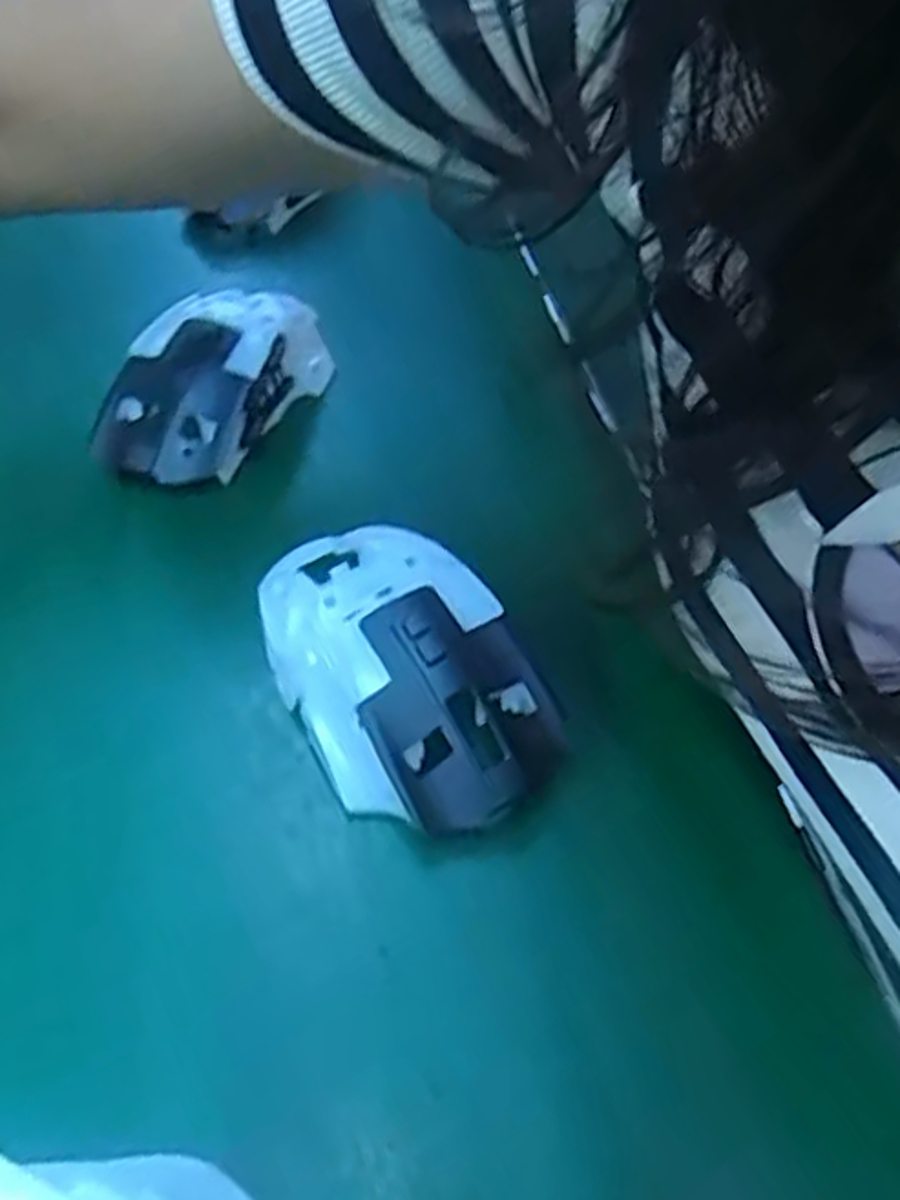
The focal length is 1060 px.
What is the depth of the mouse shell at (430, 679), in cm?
31.8
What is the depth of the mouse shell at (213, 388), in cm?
40.5
